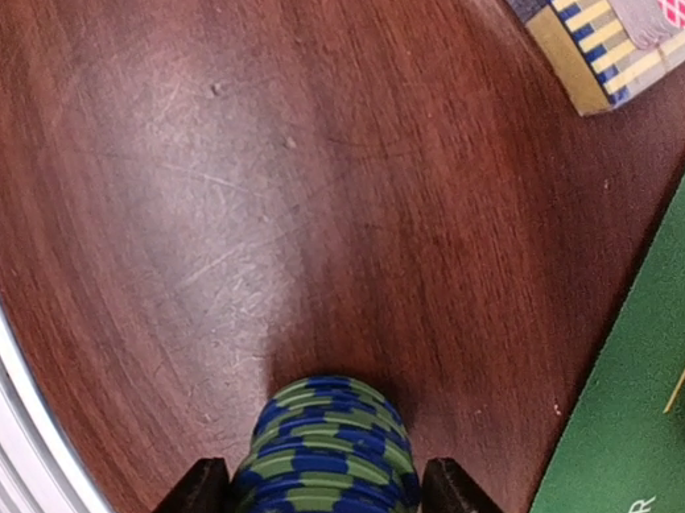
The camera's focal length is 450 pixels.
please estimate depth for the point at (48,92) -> 10.5cm
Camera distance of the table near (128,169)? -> 10.8cm
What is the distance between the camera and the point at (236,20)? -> 9.9cm
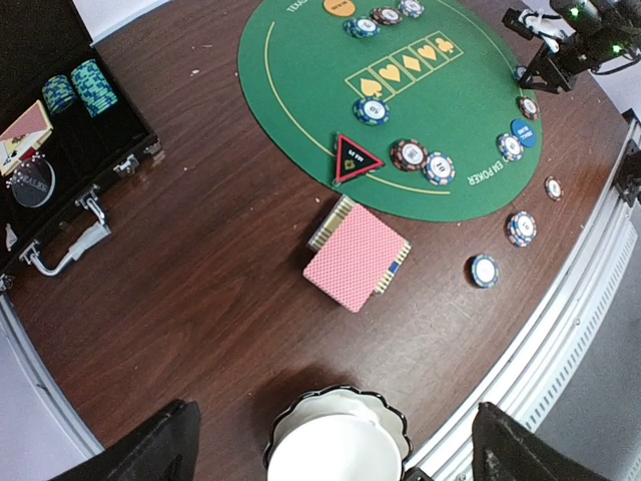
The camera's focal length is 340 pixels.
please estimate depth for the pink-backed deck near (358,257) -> 32.2cm
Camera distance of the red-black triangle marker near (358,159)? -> 36.8cm
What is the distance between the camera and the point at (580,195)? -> 44.8cm
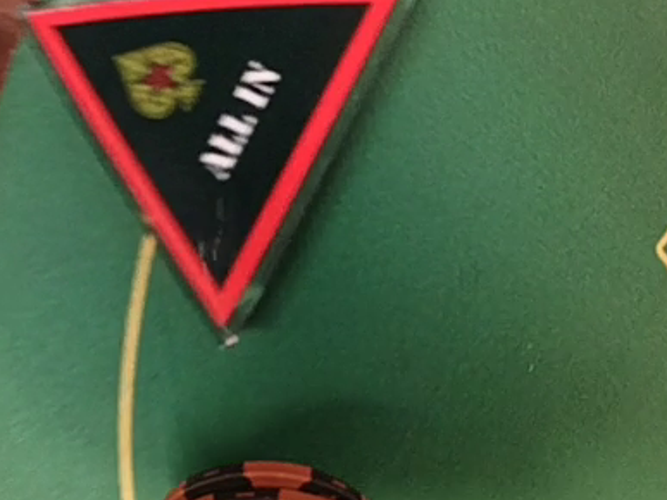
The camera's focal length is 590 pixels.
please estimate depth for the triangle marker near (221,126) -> 8.7cm
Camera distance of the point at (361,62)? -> 8.7cm
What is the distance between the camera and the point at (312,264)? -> 10.2cm
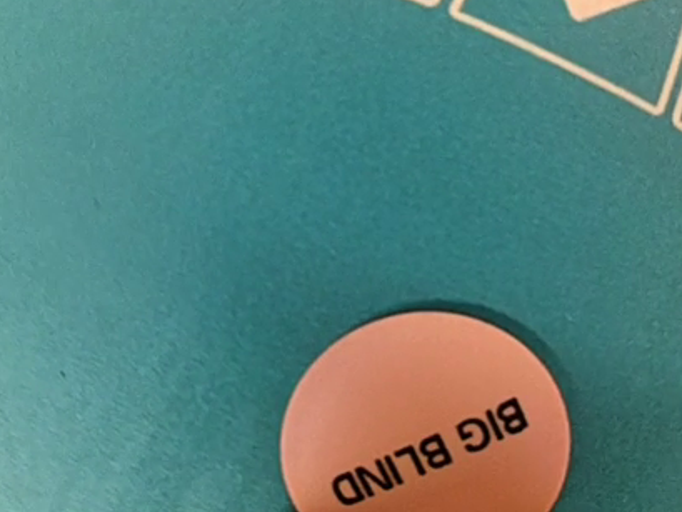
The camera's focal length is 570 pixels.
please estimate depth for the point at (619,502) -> 9.0cm
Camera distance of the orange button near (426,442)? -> 8.8cm
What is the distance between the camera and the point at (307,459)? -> 9.1cm
